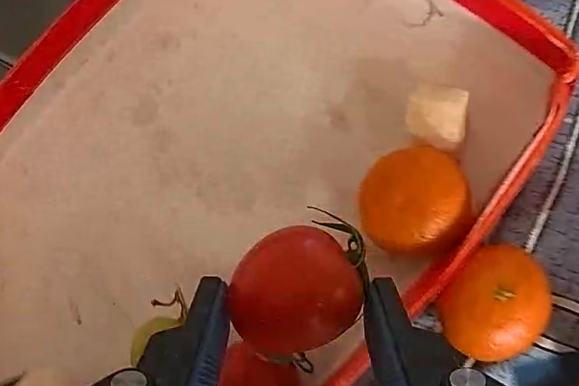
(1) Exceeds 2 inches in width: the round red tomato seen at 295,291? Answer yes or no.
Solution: no
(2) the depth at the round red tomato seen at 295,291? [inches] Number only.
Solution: 4.1
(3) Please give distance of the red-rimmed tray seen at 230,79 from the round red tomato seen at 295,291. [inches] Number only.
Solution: 4.8
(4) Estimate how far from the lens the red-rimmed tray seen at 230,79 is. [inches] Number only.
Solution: 8.1
